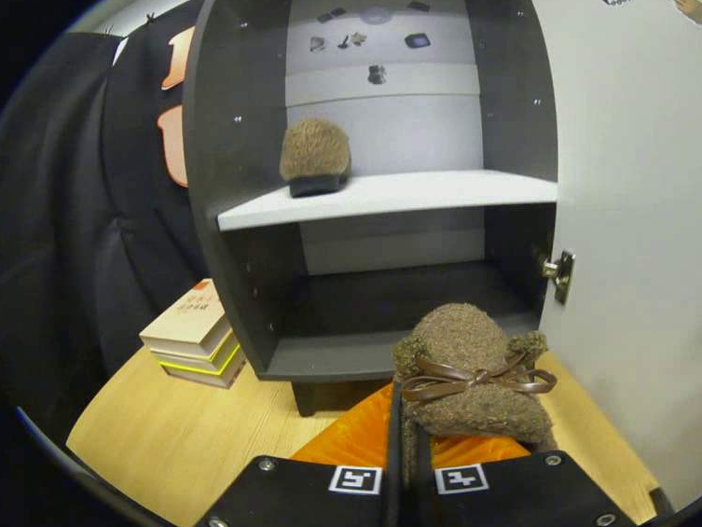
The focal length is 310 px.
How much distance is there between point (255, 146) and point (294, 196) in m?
0.127

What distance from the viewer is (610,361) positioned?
0.172 m

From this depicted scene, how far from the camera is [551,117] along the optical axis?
23.4 centimetres

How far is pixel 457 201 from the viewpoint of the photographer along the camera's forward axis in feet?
0.784

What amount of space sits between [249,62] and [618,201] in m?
0.439

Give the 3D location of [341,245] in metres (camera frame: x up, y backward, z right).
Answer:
(0.034, -0.517, -0.016)

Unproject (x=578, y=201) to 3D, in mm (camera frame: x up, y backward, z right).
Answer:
(63, -205, 193)

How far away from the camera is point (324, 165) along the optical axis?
11.43 inches

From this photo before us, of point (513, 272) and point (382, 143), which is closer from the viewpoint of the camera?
point (513, 272)

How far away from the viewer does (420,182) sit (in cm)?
32.9

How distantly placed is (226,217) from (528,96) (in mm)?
370

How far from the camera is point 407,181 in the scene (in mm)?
350

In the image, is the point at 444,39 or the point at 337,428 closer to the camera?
the point at 337,428

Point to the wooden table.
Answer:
(174,443)

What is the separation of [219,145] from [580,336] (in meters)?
0.411

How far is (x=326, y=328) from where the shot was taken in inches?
14.91

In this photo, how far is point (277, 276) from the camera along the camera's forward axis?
1.300 feet

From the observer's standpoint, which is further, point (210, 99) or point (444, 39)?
point (444, 39)
